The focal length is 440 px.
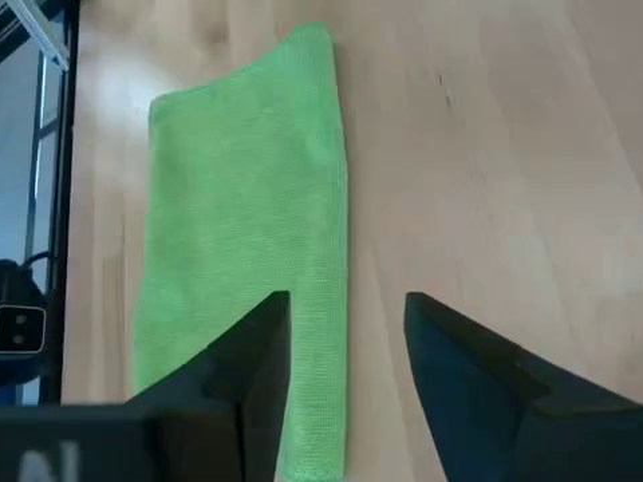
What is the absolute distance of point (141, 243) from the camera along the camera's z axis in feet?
1.259

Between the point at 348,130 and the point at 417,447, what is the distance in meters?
0.201

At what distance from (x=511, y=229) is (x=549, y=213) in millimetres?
20

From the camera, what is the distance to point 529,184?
0.761 ft

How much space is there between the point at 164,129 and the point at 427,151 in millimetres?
256

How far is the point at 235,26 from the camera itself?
1.240 ft

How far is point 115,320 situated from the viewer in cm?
38.1

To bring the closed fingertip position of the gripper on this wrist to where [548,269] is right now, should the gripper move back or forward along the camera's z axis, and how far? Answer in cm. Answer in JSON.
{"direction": "forward", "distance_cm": 11.0}

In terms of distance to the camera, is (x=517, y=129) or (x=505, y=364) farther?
(x=517, y=129)

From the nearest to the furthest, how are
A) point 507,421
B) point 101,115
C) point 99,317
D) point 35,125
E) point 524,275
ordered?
point 507,421, point 524,275, point 99,317, point 101,115, point 35,125

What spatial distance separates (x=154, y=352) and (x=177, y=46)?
28.9 cm

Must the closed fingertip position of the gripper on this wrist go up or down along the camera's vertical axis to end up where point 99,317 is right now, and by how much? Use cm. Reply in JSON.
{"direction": "down", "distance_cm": 5.3}

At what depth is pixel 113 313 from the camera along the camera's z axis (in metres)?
0.385

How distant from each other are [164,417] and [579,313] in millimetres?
223

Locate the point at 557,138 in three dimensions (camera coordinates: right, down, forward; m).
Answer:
(0.125, -0.054, 0.229)

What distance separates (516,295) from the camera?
224 millimetres

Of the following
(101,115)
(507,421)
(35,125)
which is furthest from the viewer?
(35,125)

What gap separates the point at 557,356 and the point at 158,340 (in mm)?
282

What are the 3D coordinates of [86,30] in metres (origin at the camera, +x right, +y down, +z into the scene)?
(-0.286, -0.257, 0.515)

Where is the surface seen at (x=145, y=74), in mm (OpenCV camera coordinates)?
(-179, -170, 434)

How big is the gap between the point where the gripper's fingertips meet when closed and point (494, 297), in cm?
14.6

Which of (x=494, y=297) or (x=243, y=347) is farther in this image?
(x=494, y=297)

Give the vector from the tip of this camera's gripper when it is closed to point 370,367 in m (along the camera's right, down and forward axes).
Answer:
(0.020, 0.056, 0.146)

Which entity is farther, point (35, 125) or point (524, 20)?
point (35, 125)

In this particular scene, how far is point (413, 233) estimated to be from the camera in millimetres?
258

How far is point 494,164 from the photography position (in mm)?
243

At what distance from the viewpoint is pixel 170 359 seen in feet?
1.099
